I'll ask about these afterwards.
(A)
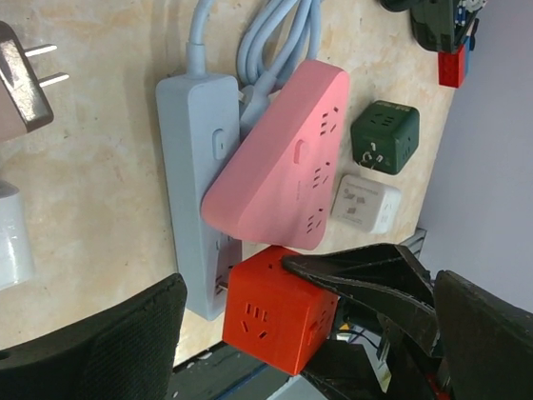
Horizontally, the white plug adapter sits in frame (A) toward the right.
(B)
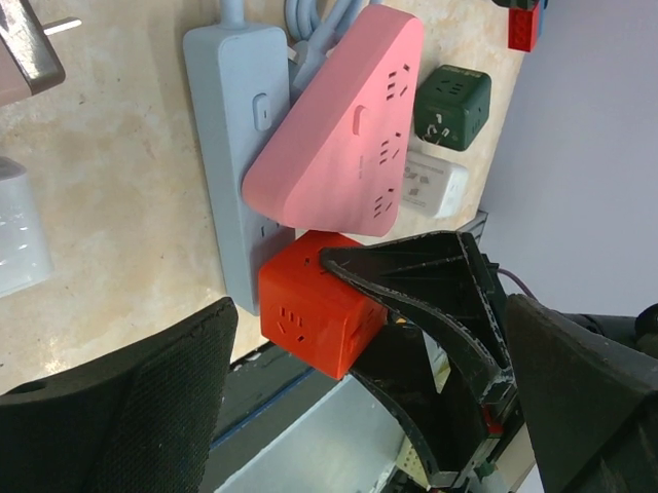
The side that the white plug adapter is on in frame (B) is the right.
